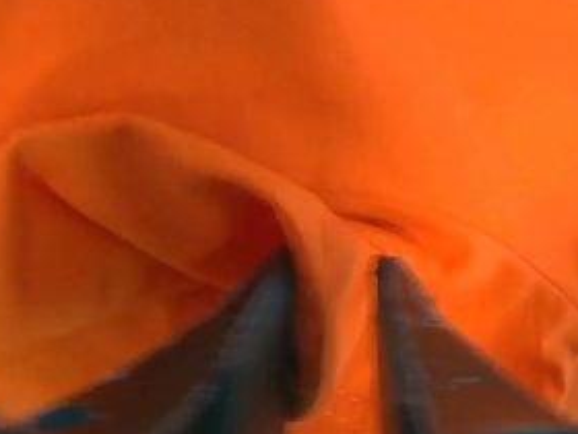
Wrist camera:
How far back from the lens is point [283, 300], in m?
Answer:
0.122 m
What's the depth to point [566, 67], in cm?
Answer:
20.8 cm
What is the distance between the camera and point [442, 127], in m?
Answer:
0.190 m
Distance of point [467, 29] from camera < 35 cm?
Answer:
yep
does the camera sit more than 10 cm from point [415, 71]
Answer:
yep
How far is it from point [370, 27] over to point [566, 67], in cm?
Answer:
6.9 cm
